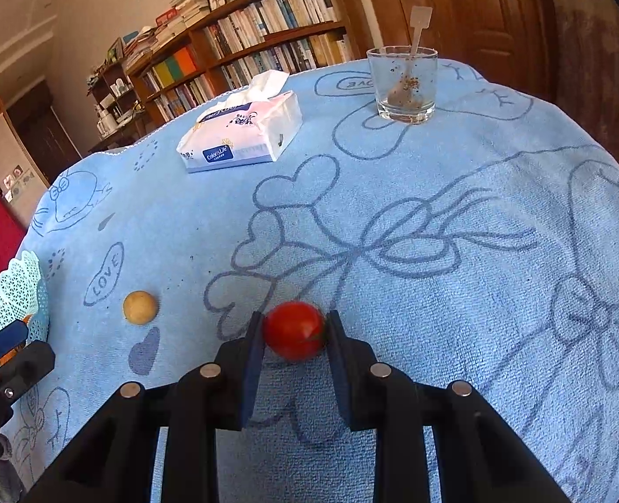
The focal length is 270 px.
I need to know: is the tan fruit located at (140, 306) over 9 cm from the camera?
Yes.
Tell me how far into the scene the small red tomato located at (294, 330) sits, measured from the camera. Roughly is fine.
10 cm.
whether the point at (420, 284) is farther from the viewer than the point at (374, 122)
No.
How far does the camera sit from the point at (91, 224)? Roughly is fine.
32 cm.
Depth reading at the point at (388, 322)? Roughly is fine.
13 cm.
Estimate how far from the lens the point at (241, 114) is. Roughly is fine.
24 cm.
